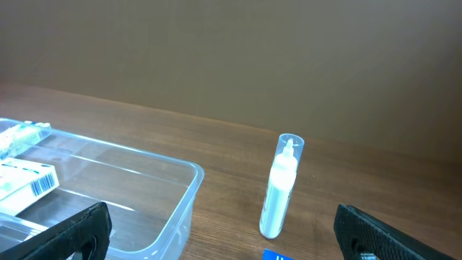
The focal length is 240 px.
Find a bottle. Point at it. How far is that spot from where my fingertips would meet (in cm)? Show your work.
Where the fingertips would meet: pixel (228, 215), depth ≈ 9.5 cm
Bottle: pixel (283, 172), depth ≈ 27.2 cm
Ahead = object depth - fingertip depth = 27.2 - 9.5 = 17.7 cm
Right of the fingertips ≈ 6.3 cm
Down from the fingertips ≈ 1.6 cm
Total distance = √(ahead² + right² + down²) = √(17.7² + 6.3² + 1.6²) = 18.9 cm
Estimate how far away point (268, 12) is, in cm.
49.9
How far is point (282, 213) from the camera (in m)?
0.287
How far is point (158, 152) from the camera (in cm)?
46.3
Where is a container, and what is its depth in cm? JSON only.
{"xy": [145, 181], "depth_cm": 30.7}
